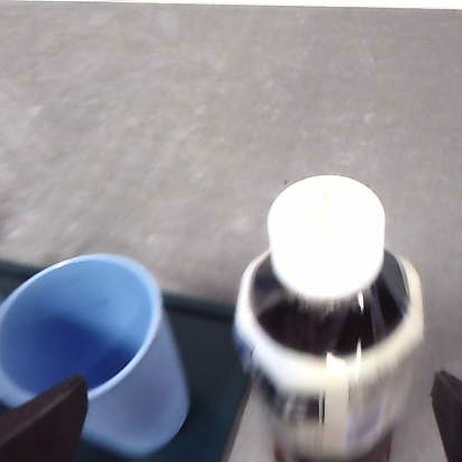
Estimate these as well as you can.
I need the approach-axis distance from the fingertips to the white cap.
2.7 centimeters
The gripper should point straight at the dark tea bottle. How far must it move in each in-plane direction?
1.9 centimeters right, then 0.9 centimeters up
What's the forward offset of the dark tea bottle from the fingertips along the tool axis?
2.4 centimeters
Looking at this frame, should the TCP go left to align with the white cap? Answer yes or no.
no
